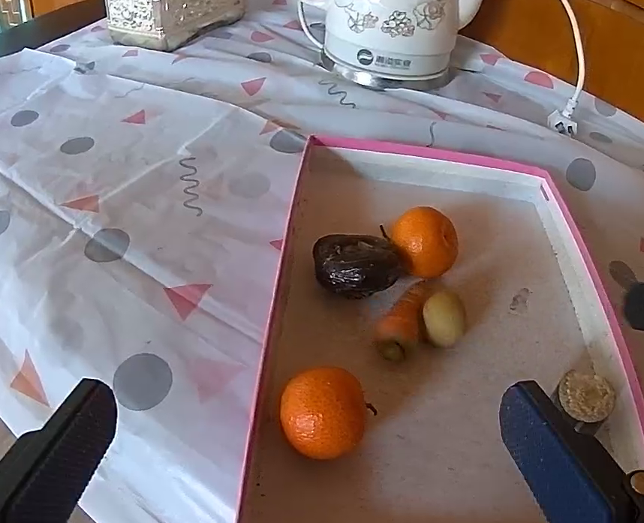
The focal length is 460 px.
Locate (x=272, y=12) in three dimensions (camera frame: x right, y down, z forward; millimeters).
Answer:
(-71, -363, 602)

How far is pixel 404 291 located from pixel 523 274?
0.087m

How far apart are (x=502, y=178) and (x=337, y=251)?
16.5 cm

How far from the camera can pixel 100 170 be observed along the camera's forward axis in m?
0.325

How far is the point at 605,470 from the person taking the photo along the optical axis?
0.226ft

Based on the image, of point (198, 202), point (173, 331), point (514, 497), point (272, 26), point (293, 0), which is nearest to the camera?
point (514, 497)

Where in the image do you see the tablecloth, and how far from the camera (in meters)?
(49, 190), 0.300 meters

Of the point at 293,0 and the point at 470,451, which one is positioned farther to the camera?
the point at 293,0

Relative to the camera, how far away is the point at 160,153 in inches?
13.60

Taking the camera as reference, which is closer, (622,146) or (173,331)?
(173,331)

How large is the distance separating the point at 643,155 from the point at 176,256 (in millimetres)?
503

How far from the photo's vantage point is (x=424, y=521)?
0.561ft

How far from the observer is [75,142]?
35.2cm

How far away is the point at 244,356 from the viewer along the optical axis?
224mm

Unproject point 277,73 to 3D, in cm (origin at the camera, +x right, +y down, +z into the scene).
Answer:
(-4.5, -19.2, 44.5)

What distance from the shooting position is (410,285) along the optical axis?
26.5 cm

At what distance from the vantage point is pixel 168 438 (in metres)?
0.192

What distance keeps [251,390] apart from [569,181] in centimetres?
32.7
